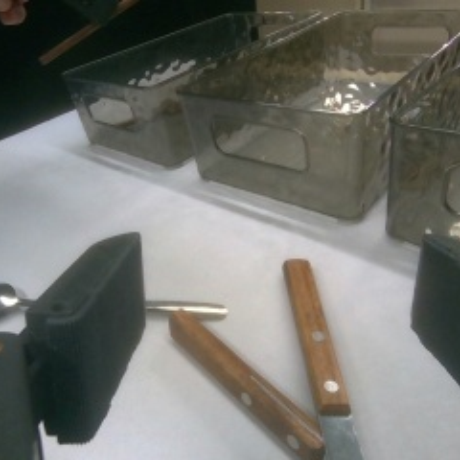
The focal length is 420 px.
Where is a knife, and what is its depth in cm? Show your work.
Position in the image: (330, 395)
Edge pixels: (305, 364), (335, 357)
Size in pixels = sqrt((335 - 305)**2 + (364 - 357)**2) = 31 px
True size ~ 1.3 cm
Depth = focal length * true size / size in pixels = 420 * 1.3 / 31 = 17.6 cm
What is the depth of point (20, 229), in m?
0.338
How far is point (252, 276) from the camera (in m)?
0.252
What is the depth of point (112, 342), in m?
0.078
